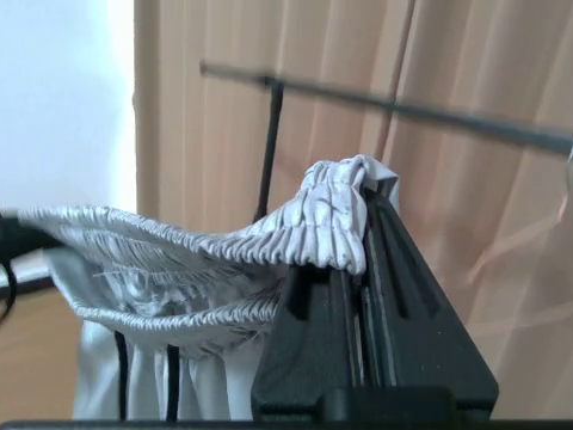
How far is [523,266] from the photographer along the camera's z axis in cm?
68.9

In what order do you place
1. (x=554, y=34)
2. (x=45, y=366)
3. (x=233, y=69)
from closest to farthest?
1. (x=554, y=34)
2. (x=233, y=69)
3. (x=45, y=366)

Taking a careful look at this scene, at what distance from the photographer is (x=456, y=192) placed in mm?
734

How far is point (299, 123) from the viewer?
0.966 m

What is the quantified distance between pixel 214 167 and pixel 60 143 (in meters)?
0.853

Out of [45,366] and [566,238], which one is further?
[45,366]

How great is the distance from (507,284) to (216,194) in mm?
862

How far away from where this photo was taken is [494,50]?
63.5 centimetres

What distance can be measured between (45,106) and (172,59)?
28.23 inches

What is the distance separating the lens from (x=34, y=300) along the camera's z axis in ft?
5.616

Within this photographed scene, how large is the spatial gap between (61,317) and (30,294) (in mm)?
242

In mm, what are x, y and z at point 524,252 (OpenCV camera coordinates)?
(440, 69, 681)

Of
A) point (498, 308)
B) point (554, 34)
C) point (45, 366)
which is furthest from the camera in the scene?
point (45, 366)

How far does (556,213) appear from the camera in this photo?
631 mm

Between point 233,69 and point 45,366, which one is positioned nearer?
point 233,69

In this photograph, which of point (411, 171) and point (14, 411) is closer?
point (411, 171)

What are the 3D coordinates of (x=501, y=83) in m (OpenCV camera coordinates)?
(0.370, -0.226, 0.636)

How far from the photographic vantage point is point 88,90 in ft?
5.375

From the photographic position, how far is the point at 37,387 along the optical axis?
1.314 metres

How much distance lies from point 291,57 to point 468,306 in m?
0.686

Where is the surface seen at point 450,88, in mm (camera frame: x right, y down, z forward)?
(310, -237, 708)

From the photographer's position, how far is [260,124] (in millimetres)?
1042

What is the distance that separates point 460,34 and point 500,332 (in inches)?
22.86
